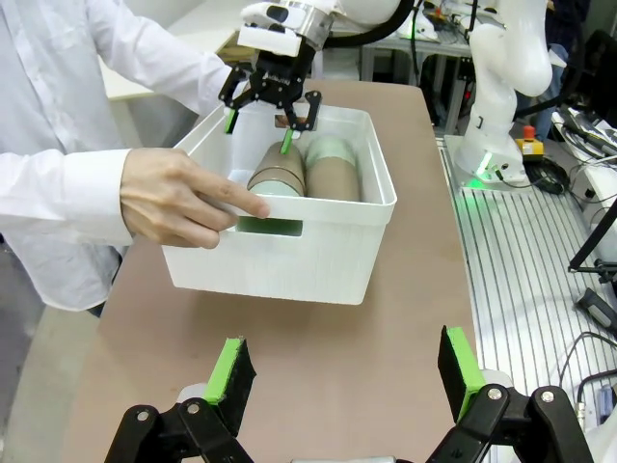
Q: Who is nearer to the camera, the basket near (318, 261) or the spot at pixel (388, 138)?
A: The basket near (318, 261).
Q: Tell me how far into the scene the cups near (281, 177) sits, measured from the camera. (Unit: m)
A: ~0.455 meters.
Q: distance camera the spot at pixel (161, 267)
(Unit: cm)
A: ~57.3 centimeters.
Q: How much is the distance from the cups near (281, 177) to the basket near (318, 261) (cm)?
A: ~14.3 centimeters.
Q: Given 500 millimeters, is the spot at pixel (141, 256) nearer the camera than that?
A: No.
